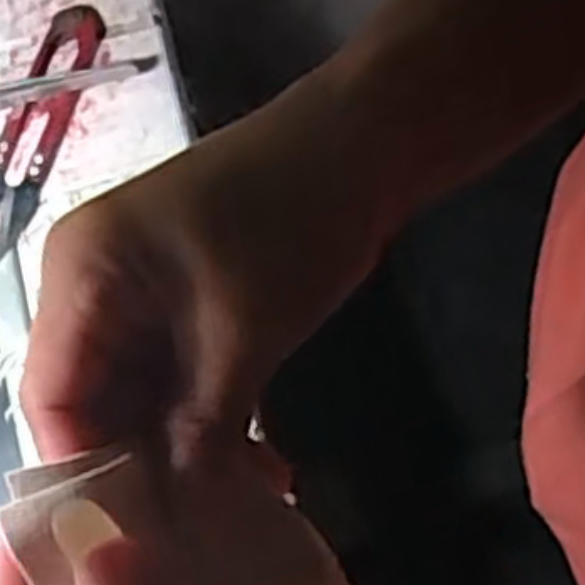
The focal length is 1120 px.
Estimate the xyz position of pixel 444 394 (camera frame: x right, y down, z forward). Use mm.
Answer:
(74, 50, 542)

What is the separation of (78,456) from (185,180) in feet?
0.219

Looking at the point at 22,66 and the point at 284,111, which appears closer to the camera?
the point at 284,111

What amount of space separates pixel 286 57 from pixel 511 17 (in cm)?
30.8

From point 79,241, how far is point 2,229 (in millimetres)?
192

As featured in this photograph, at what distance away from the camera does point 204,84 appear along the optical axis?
61.3 cm

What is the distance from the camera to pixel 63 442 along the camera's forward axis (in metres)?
0.249

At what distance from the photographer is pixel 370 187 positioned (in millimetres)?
275

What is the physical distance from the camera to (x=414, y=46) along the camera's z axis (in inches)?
11.30

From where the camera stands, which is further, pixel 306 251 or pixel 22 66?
pixel 22 66

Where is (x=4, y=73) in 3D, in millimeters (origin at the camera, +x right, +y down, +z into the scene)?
(-114, -86, 454)

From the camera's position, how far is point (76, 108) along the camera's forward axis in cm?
44.6

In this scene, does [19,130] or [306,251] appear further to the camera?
[19,130]

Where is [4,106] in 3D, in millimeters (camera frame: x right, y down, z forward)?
(-111, -71, 442)

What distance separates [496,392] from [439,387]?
2.8 cm

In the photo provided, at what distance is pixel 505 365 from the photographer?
0.538m

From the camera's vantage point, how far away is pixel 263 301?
253mm

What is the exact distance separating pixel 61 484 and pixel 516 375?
0.332 meters

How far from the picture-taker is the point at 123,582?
0.777 ft

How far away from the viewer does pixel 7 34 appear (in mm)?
453

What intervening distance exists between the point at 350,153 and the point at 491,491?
0.310 meters
